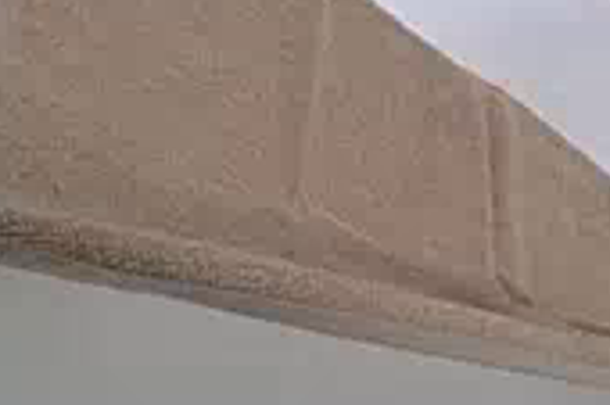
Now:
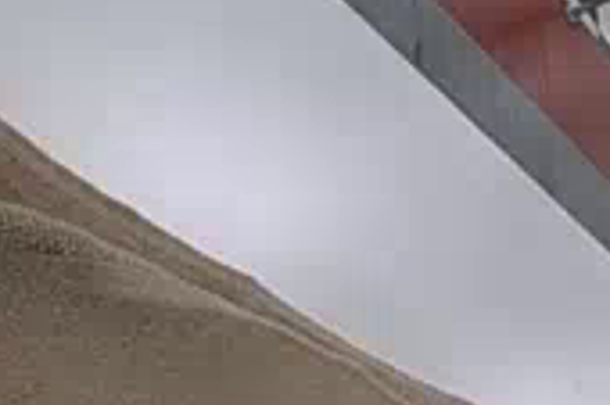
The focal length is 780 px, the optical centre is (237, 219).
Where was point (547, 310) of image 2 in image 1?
[569, 38]
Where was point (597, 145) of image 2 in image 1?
out of view
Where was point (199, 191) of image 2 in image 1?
out of view
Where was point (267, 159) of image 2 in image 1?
out of view
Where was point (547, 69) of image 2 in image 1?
out of view
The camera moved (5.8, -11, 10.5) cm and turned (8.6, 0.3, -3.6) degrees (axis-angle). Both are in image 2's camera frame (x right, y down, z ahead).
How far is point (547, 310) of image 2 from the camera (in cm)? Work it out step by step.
Same point in image 1: (569, 38)
Lens distortion: small
Without the rotation = (569, 38) rotated by (-8.6, -0.3, 3.6) degrees = (564, 179)
Parallax in y = 179 − 310 = -131 px
Pixels from centre = 179 − 219 = -40 px
Depth = (focal length × move down − pixels from centre × move ahead) ÷ parallax = (780 × (-11) − (-40) × 10.5) ÷ (-131) = (-8580 − (-420)) ÷ (-131) = -8160 ÷ (-131) = 62.3 cm
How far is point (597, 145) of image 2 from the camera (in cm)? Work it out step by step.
Same point in image 1: out of view, so can't triangulate
Depth by eye ≈ 324.4 cm
